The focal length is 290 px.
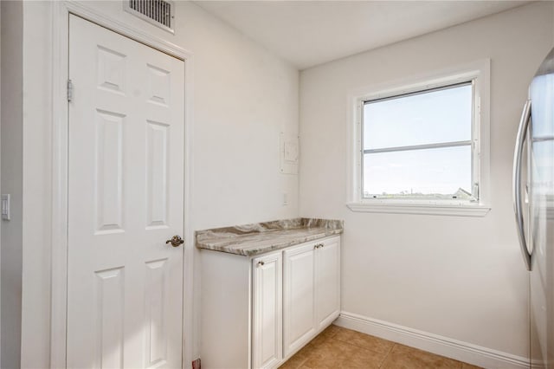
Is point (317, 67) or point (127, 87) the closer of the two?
point (127, 87)

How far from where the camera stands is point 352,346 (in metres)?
2.41

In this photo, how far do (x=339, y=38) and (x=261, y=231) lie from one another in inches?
71.0

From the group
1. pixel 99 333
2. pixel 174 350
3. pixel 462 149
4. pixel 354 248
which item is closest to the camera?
pixel 99 333

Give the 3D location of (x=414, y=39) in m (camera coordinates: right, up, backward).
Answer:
(1.17, 1.24, -2.47)

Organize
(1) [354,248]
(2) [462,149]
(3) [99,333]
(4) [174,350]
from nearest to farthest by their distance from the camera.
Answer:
(3) [99,333] < (4) [174,350] < (2) [462,149] < (1) [354,248]

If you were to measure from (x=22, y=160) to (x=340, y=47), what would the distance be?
246 centimetres

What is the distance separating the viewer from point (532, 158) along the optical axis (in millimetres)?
1329

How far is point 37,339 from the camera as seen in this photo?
1326mm

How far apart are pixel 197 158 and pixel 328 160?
4.57 feet

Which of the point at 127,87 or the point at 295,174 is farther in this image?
the point at 295,174

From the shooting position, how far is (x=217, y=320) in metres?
1.89

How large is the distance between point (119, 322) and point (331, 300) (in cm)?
171

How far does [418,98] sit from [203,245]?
2169 mm

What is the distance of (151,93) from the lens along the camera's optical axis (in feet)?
5.80

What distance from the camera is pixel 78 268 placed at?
4.73 ft

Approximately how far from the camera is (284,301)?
202 centimetres

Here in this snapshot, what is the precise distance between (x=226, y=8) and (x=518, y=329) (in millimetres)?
3069

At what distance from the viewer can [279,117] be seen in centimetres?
284

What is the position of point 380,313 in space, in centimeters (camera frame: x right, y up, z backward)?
(93, -115, -259)

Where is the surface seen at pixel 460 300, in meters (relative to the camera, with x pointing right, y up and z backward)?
(1.43, -0.90, -2.25)

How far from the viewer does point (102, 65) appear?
1.54 m

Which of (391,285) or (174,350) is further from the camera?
(391,285)
